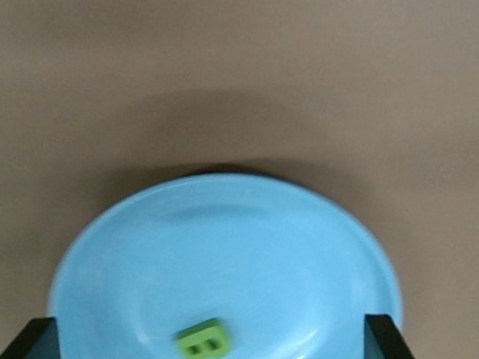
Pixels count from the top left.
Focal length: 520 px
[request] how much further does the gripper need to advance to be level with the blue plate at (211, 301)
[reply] 14.3 cm.
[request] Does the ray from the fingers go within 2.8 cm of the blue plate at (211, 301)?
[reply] No.
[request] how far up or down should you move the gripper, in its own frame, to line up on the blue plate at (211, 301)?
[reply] Down by 5.6 cm.
